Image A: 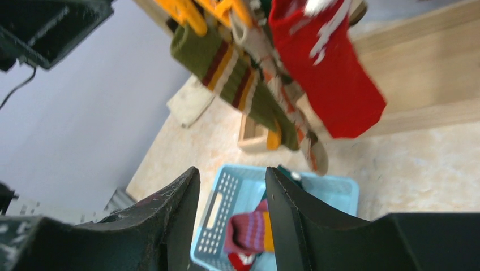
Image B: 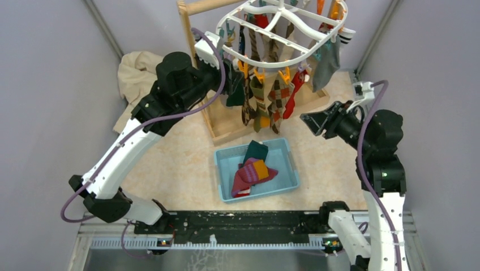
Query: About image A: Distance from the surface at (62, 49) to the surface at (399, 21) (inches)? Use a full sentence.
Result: Going straight from the surface at (399, 21) to the surface at (62, 49) covers 24.0 inches.
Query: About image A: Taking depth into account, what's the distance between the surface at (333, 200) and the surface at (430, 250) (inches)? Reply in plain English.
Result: Straight-line distance, the surface at (333, 200) to the surface at (430, 250): 18.7 inches.
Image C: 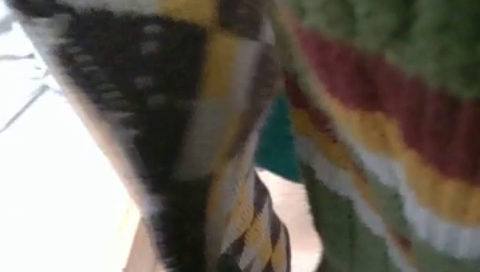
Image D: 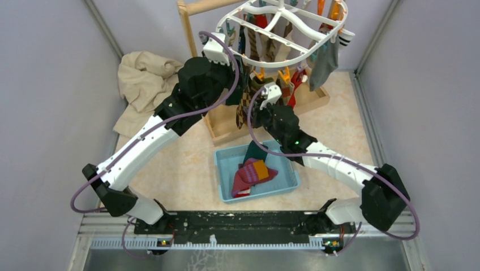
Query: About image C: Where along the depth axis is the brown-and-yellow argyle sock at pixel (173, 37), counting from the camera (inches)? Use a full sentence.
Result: From where the picture was taken, the brown-and-yellow argyle sock at pixel (173, 37) is about 3.0 inches away.
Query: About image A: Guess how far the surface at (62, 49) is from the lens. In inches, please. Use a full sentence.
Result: Looking through the camera, the surface at (62, 49) is about 9.1 inches away.
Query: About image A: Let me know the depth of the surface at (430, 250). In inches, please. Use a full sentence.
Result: The estimated depth of the surface at (430, 250) from the camera is 1.2 inches.
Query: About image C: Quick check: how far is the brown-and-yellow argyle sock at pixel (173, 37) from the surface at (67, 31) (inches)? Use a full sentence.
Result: A straight line from the brown-and-yellow argyle sock at pixel (173, 37) to the surface at (67, 31) would be 0.6 inches long.
